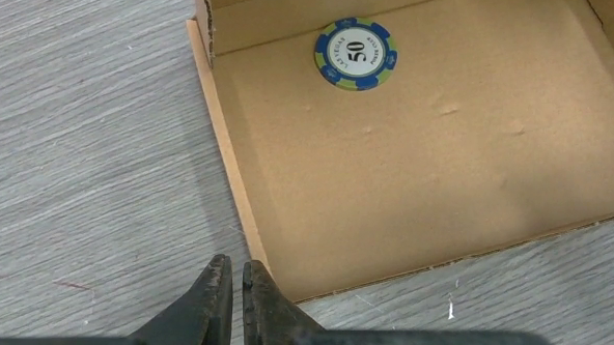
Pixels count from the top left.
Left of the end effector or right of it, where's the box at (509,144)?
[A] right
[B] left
[A] right

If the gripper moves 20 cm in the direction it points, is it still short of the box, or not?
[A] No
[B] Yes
[A] No

